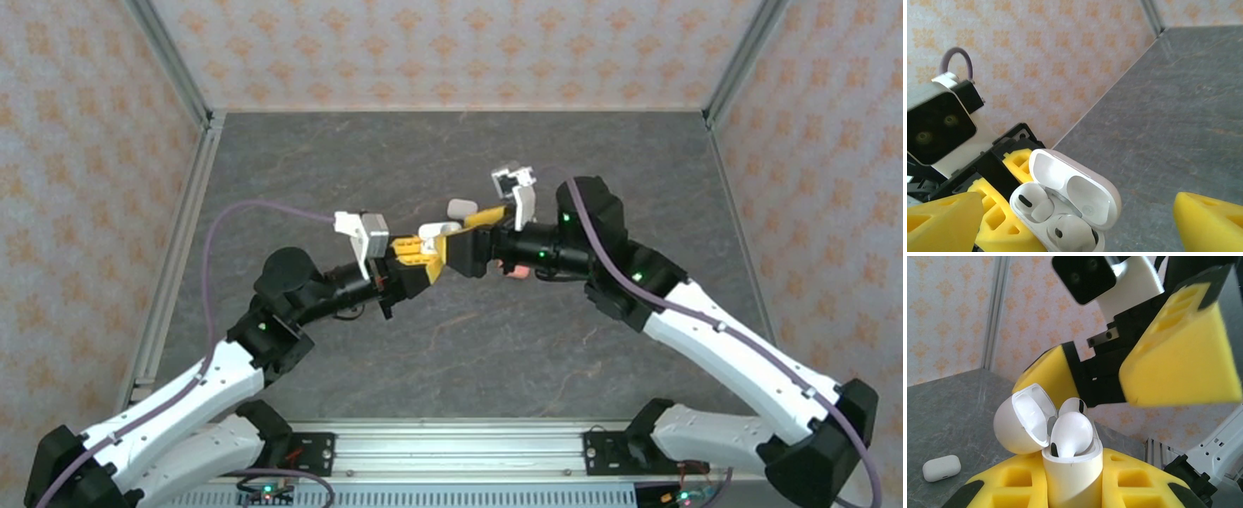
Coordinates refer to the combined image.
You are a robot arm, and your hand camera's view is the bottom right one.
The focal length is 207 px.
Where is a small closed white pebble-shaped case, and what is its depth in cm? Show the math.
Location: (941, 468)
Edge pixels: (938, 457), (944, 479)
Apparent span = √((944 - 938)² + (479 - 457)²) = 23 px
Real span ≈ 4.2 cm
Distance = focal length · real span / apparent span = 207 · 4.2 / 23 = 37.8 cm
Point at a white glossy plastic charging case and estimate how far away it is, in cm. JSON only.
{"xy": [1073, 477], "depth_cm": 6.3}
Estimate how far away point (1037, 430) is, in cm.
6.9
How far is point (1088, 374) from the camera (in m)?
0.19
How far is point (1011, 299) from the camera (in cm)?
79.5
